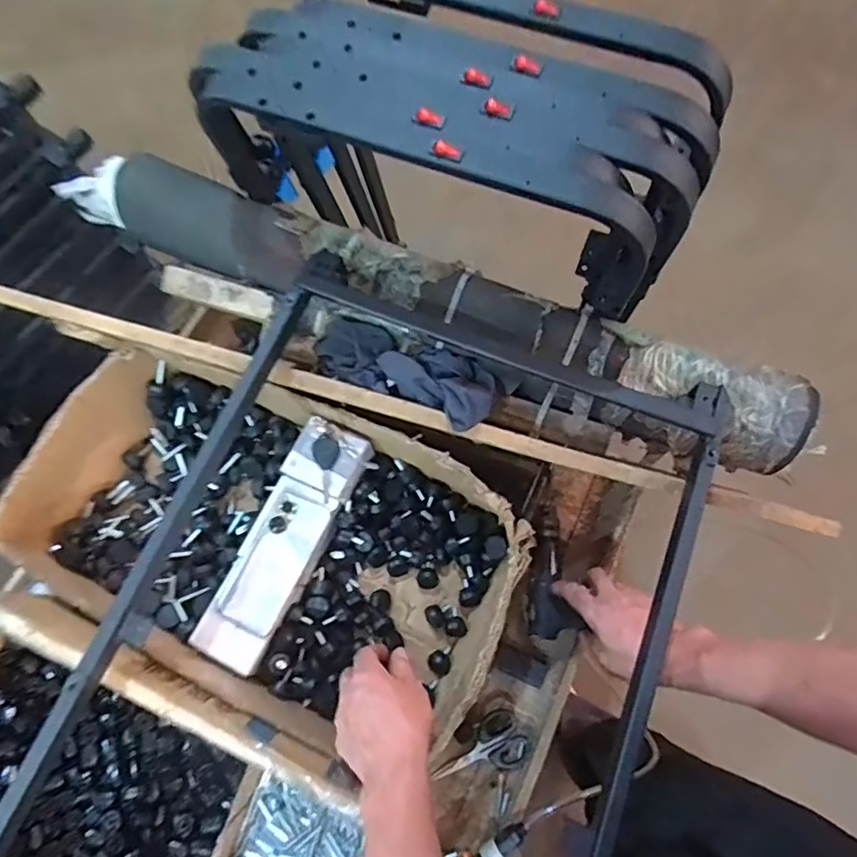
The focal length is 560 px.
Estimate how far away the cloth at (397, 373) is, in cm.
66.7
